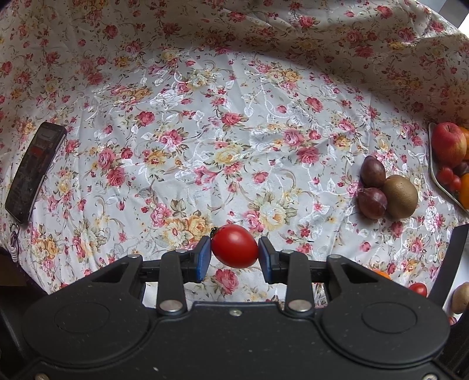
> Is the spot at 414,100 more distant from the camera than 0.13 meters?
Yes.
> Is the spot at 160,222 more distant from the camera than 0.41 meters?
No.
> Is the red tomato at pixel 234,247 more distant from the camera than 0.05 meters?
Yes.
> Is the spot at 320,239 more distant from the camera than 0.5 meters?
No.
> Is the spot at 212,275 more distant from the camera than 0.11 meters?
Yes.
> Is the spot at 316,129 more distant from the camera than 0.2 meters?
Yes.
